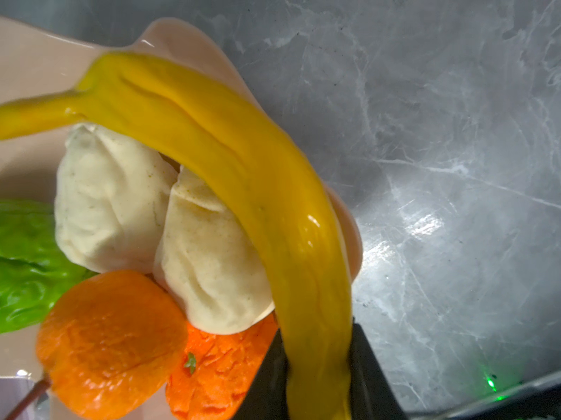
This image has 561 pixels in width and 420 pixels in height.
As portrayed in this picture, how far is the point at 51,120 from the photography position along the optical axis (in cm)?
8.2

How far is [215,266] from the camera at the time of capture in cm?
10.1

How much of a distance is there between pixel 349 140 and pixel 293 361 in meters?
0.122

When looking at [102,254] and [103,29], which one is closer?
[102,254]

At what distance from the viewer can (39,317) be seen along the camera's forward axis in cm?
14.5

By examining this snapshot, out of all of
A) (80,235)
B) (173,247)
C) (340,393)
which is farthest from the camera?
(80,235)

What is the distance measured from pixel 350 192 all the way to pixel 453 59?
0.314 feet

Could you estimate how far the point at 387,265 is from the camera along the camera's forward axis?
0.530 ft

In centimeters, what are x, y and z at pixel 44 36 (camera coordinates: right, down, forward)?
(-9.2, -6.5, 10.8)

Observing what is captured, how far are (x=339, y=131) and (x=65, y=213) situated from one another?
0.483 ft

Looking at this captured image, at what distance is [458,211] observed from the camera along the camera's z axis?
14.2 centimetres

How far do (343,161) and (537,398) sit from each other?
0.223m

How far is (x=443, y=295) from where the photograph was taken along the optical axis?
0.156 meters

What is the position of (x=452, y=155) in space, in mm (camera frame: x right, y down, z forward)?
(109, -33, 135)

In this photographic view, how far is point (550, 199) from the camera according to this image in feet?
0.412

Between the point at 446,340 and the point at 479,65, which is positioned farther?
the point at 446,340

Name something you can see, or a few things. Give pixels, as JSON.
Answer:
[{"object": "banana", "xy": [255, 189]}]

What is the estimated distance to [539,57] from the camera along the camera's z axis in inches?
4.40
